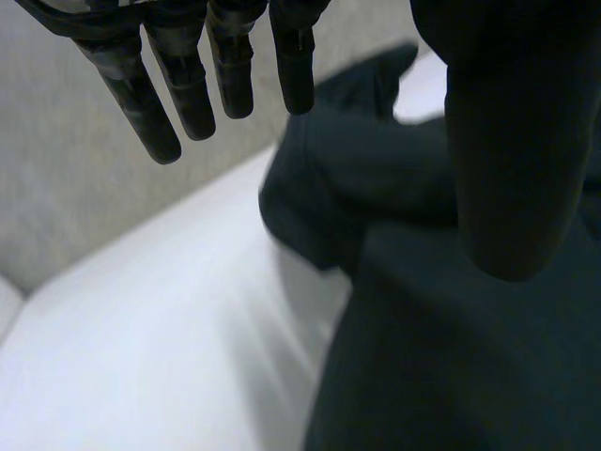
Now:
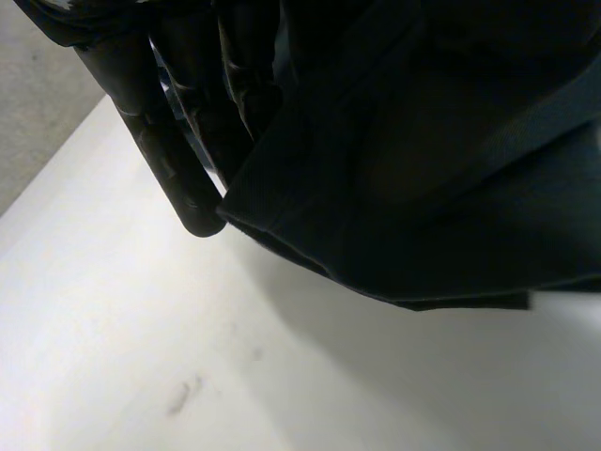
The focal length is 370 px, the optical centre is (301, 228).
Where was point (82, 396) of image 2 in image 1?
[89, 427]
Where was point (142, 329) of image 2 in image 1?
[162, 385]
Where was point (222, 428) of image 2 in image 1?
out of view
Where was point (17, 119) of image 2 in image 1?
[130, 169]
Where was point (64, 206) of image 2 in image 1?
[137, 250]
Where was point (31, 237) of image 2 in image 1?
[100, 266]
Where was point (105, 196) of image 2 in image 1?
[173, 255]
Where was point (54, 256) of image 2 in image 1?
[113, 290]
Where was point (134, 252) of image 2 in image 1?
[180, 313]
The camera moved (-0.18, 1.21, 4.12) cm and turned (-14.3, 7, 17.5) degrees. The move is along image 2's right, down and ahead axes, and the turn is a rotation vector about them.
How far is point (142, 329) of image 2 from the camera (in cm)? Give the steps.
Match in image 1: (162, 385)
Lens distortion: small
Corrected for the turn = (162, 385) rotated by (14.3, -7, -17.5) degrees = (162, 329)
Parallax in x = 162 - 142 = 20 px
Pixels from centre = 162 - 301 = -139 px
Depth = (focal length × move right - pixels from centre × move ahead) / parallax = (370 × (-0.18) - (-139) × 4.12) / 20 = (-66.6 - (-572.68)) / 20 = 506.08 / 20 = 25.3 cm
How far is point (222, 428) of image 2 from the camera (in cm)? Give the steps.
Match in image 1: out of view, so can't triangulate
Depth ≈ 17.8 cm
